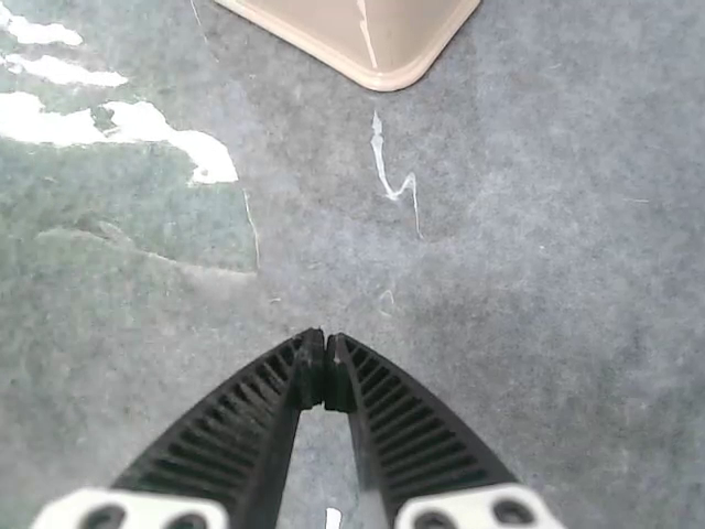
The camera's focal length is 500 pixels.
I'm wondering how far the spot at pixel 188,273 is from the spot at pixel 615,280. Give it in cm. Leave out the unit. 16
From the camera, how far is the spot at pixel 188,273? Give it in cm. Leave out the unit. 20
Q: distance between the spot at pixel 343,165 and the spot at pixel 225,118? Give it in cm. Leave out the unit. 6
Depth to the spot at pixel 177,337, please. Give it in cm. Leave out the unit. 19
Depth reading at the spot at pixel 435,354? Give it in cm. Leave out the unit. 17
